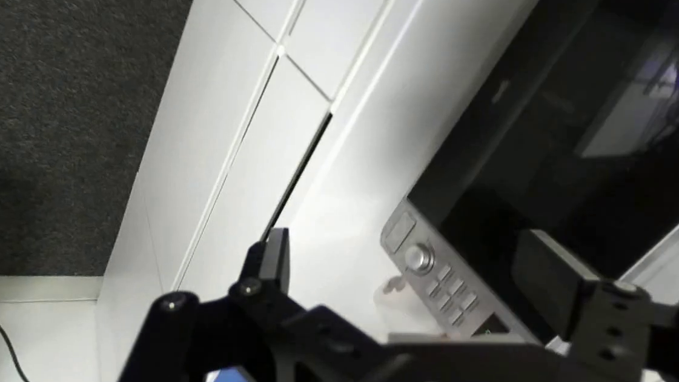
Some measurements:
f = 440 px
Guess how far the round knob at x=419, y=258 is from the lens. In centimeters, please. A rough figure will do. The camera is 54cm from the round knob at x=419, y=258.
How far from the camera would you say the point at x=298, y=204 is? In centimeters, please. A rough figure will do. Its depth is about 54cm.
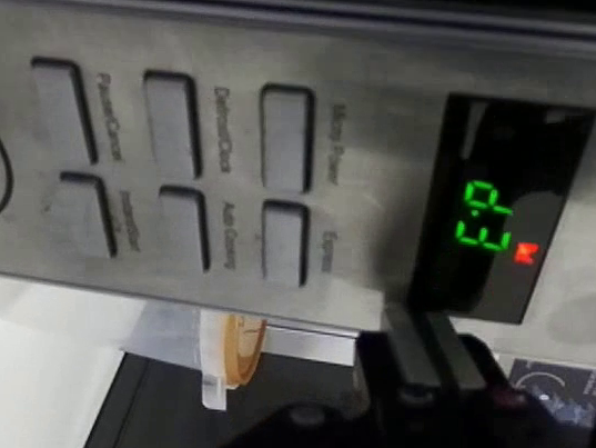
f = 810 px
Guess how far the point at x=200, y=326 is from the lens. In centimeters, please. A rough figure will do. The camera is 34cm from the point at x=200, y=326.
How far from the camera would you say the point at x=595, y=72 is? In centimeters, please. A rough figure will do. Its depth is about 13cm.
